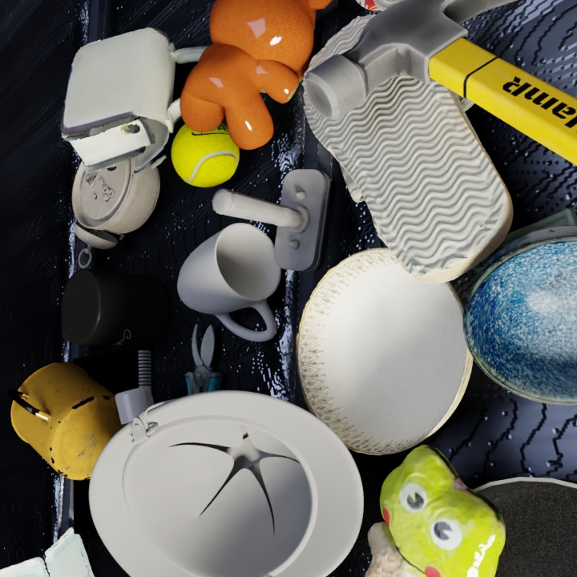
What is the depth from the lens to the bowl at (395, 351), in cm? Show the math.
Opposite edges: (385, 248), (385, 455)
Real size parallel to the image plane ≈ 15.0 cm
Size in the image = 455 - 248 = 207 px
Focal length ≈ 740 px
Depth = focal length * real size / size in the image = 740 * 15.0 / 207 = 53.6 cm
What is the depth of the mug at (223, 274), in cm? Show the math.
Opposite edges: (246, 223), (246, 340)
Real size parallel to the image plane ≈ 10.8 cm
Size in the image = 340 - 223 = 117 px
Depth = focal length * real size / size in the image = 740 * 10.8 / 117 = 68.3 cm
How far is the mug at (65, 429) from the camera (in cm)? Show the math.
Opposite edges: (10, 391), (92, 469)
Real size parallel to the image plane ≈ 12.0 cm
Size in the image = sqrt((92 - 10)^2 + (469 - 391)^2) = 113 px
Depth = focal length * real size / size in the image = 740 * 12.0 / 113 = 78.6 cm
